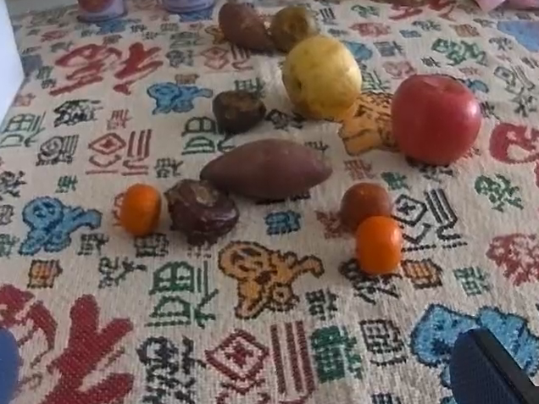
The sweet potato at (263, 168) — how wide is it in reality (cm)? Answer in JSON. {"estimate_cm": 4.0}
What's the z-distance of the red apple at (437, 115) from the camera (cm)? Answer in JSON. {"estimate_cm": 34.4}
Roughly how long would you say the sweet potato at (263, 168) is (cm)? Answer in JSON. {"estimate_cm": 8.7}
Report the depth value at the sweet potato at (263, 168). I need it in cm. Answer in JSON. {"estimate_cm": 33.3}
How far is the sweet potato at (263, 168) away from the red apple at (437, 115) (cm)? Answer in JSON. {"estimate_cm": 13.0}
